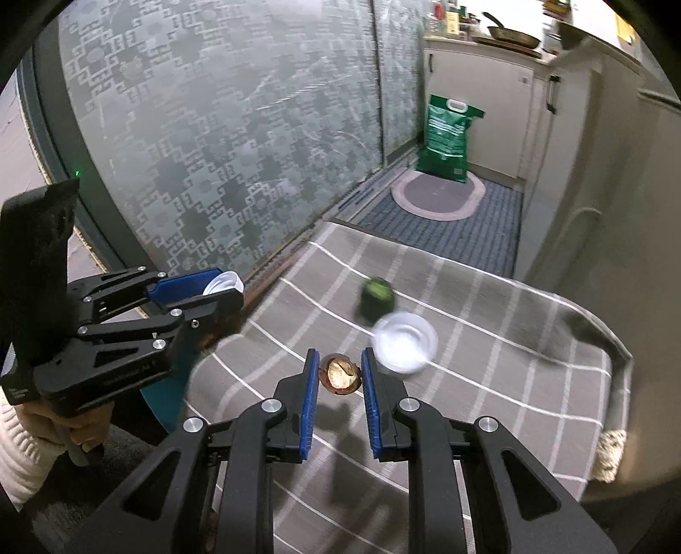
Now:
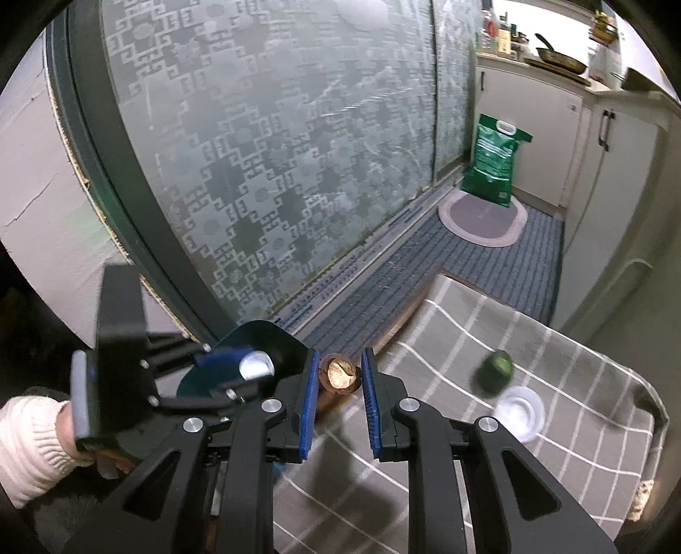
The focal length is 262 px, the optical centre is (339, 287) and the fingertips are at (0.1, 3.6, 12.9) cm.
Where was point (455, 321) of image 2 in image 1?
[337, 259]
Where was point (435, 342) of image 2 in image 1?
[315, 277]
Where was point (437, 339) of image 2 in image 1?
[317, 273]
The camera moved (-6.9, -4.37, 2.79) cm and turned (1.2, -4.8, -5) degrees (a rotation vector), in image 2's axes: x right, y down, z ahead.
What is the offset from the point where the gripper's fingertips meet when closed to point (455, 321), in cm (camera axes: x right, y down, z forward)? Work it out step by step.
Same point in image 1: (337, 259)
Lens distortion: too large to triangulate
Estimated depth ≈ 18.3 cm
Right of the camera ≈ 8.7 cm
Down from the camera ≈ 2.6 cm
From the fingertips = (right, down, depth) - fingertips = (8.7, 2.6, 18.3) - (0.1, 3.6, 12.9) = (8.6, -1.0, 5.4) cm
If I closed now, would that point be between the fingertips? no
